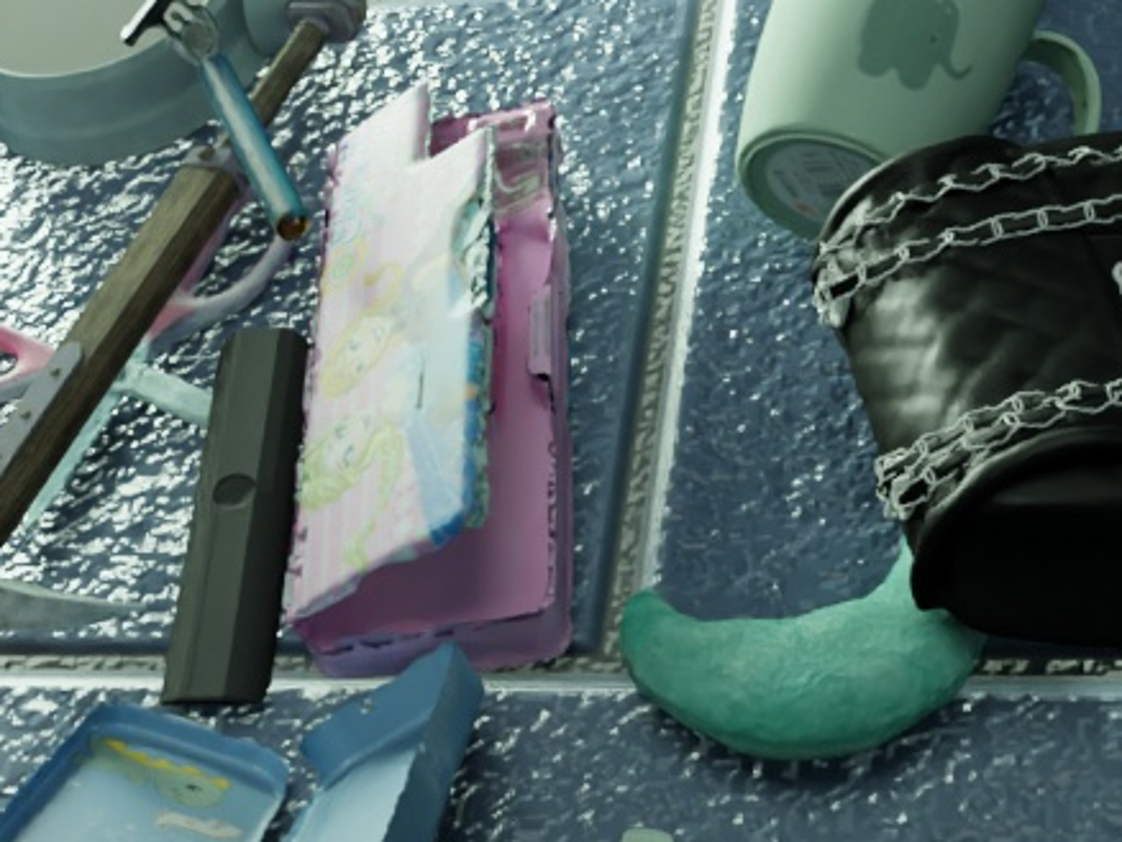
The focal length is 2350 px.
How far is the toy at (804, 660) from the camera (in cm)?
65.2
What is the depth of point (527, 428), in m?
0.713
